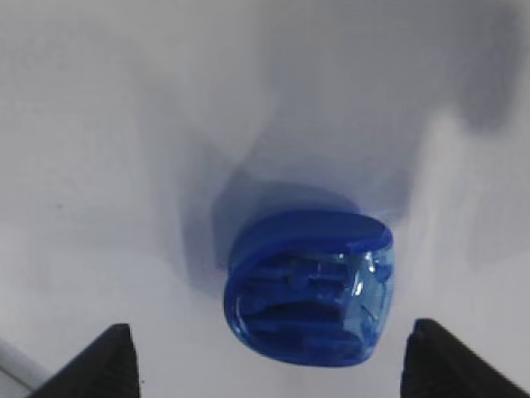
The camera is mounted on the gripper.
[INFO] the blue pencil sharpener at column 310, row 279 sideways correction: 1.0 cm to the right.
[INFO] tool-frame up/down offset to the blue pencil sharpener at column 310, row 279: 0.9 cm up.
[INFO] fingertip plane to the blue pencil sharpener at column 310, row 279: 0.9 cm.
